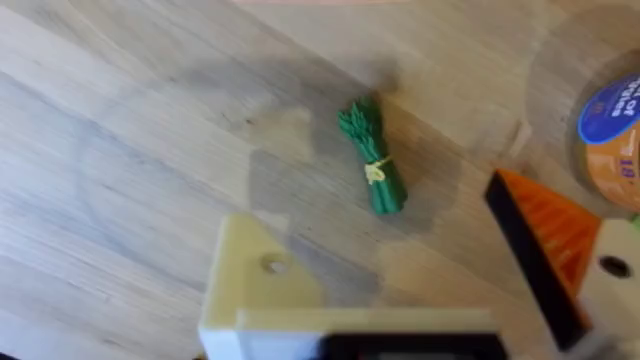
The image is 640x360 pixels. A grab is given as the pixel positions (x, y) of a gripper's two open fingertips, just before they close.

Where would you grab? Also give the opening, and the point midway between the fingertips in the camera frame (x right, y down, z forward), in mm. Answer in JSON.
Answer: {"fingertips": [[116, 14], [142, 115]], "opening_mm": 79, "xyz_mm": [-149, -94, 289]}

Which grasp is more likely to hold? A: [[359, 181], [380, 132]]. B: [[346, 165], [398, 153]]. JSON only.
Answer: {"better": "B", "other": "finger_hits_object"}

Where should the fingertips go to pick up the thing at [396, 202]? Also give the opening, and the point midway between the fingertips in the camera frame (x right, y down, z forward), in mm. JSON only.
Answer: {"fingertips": [[345, 166], [394, 147]], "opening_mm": 44, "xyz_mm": [44, -23, 306]}

